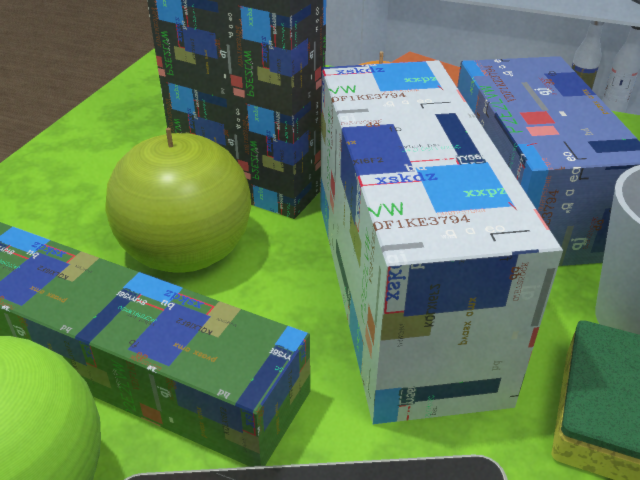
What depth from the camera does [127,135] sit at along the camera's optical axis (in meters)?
0.492

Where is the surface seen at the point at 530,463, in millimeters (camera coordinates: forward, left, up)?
(285, -89, -95)

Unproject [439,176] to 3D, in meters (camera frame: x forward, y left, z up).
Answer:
(0.283, -0.050, 0.027)

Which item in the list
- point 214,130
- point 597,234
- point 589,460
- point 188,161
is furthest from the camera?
point 214,130

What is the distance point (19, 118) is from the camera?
86.57 inches

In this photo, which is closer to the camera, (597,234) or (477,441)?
(477,441)

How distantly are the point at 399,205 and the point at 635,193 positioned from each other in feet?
0.457

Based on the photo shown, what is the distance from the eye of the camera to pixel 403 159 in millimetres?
293

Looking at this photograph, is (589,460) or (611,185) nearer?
(589,460)

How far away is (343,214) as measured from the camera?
0.332m

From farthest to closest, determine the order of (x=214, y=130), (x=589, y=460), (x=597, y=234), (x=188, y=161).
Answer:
(x=214, y=130)
(x=597, y=234)
(x=188, y=161)
(x=589, y=460)

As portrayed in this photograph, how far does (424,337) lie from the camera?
0.876ft

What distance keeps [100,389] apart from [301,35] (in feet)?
0.659

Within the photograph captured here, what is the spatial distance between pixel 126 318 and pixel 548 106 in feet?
0.855

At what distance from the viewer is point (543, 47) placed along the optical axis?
5.630 ft

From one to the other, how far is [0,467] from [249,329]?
10.9cm

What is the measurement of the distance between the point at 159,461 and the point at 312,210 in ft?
0.618

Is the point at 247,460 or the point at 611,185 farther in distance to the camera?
the point at 611,185

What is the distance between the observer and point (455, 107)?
330 mm

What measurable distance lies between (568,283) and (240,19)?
0.744ft

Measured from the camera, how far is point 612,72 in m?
1.602

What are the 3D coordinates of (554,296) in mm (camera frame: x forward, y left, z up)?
(364, -127, -31)

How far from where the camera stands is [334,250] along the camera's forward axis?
0.376 m
